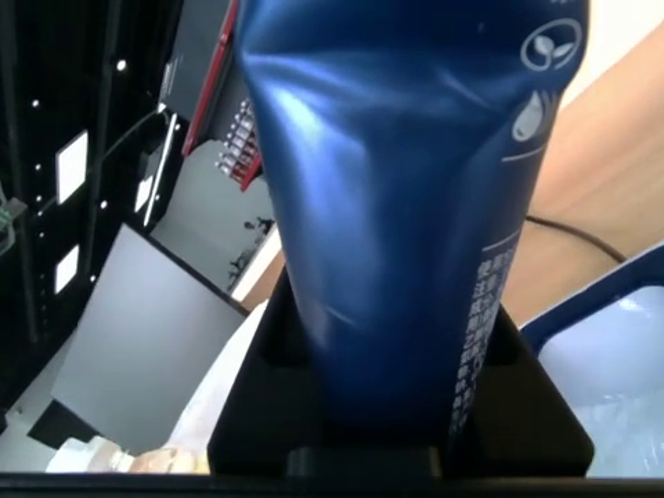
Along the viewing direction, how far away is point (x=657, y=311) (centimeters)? 16.7 centimeters
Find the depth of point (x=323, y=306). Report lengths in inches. 2.4 inches
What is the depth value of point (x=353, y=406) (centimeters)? 6.8 centimeters
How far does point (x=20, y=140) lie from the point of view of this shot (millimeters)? 3417 millimeters
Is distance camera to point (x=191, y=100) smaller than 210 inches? yes
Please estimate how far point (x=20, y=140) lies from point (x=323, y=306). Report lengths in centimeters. 416.9 centimeters
